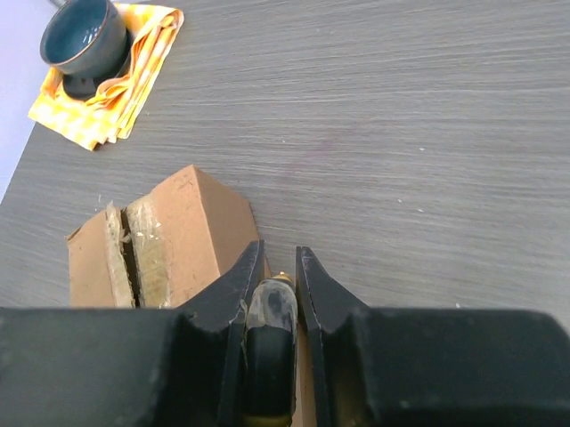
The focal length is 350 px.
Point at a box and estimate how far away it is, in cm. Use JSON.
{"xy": [151, 253], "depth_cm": 30.9}
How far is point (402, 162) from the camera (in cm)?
34.9
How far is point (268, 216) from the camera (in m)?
0.390
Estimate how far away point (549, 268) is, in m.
0.277
